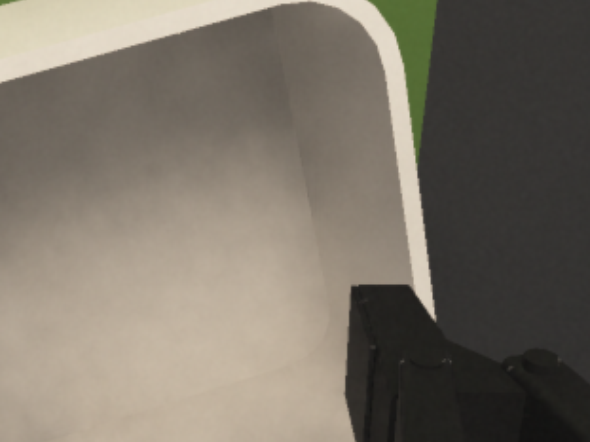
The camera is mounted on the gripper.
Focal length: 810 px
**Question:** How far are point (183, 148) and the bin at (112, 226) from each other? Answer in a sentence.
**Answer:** A straight line from point (183, 148) to the bin at (112, 226) would be 3.0 cm long.

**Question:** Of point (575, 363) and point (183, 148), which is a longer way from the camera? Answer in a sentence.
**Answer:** Of point (575, 363) and point (183, 148), the more distant from the viewpoint is point (575, 363).

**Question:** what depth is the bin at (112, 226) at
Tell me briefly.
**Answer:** The camera depth at the bin at (112, 226) is 23.0 cm.

